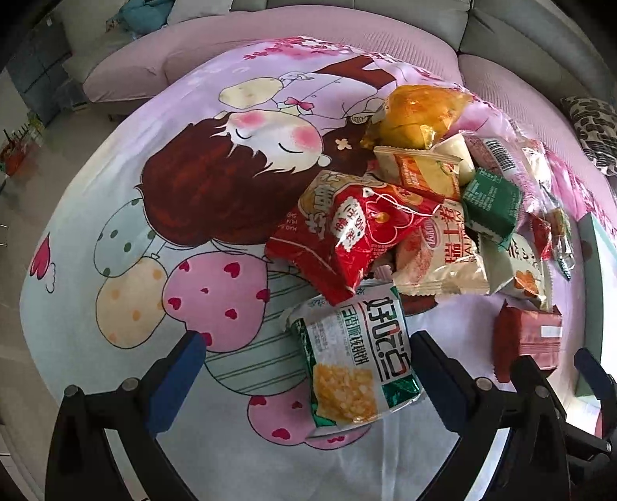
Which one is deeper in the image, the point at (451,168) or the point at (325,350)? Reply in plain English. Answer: It's the point at (451,168).
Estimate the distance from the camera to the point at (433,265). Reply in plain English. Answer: I'd estimate 118mm.
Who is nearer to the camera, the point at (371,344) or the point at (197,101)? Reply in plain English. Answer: The point at (371,344) is closer.
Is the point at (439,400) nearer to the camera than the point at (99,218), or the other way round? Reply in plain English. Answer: The point at (439,400) is closest.
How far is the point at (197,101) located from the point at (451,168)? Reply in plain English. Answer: Just about 246mm.
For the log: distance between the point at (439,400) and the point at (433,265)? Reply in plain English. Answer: 71mm
